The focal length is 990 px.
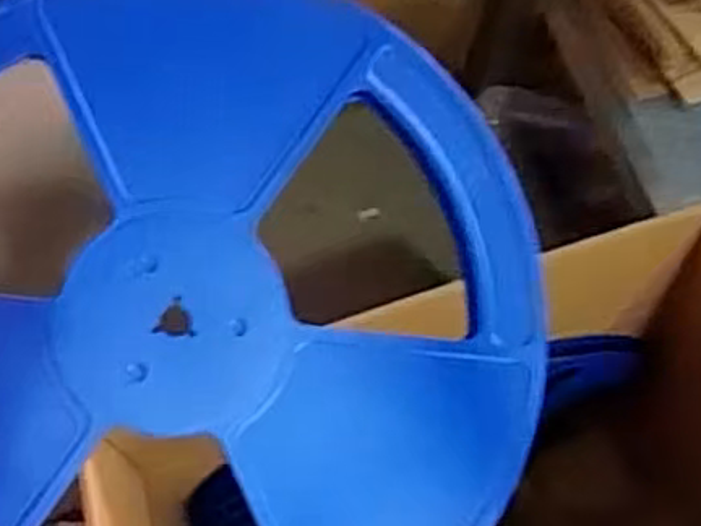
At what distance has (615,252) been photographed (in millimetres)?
854

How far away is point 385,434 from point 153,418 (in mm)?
102

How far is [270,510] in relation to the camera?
1.385ft

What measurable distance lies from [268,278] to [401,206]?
1.11 m

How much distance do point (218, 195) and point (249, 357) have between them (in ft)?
0.24

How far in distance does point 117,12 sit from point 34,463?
0.20 m

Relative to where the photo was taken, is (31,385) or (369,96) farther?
(369,96)

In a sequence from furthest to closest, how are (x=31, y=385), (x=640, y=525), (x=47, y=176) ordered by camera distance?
(x=47, y=176)
(x=640, y=525)
(x=31, y=385)

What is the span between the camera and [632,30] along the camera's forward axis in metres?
1.12

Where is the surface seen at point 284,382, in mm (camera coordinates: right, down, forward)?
(-29, 52, 428)

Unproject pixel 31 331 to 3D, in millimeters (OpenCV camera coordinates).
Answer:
(-138, 30, 416)

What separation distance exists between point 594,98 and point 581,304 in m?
0.31

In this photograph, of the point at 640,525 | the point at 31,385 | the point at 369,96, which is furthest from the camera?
the point at 640,525

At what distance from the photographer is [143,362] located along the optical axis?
1.380 feet

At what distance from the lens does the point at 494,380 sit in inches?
17.31

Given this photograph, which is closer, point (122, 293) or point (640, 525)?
point (122, 293)

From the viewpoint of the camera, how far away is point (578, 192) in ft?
4.72

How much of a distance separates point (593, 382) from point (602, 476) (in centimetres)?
21.9

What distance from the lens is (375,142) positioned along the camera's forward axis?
4.940ft

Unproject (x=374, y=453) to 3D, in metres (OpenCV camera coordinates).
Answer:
(0.010, 0.084, 0.432)

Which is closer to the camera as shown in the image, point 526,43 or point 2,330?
point 2,330

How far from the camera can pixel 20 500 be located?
0.40 metres

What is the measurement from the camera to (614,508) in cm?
121.5
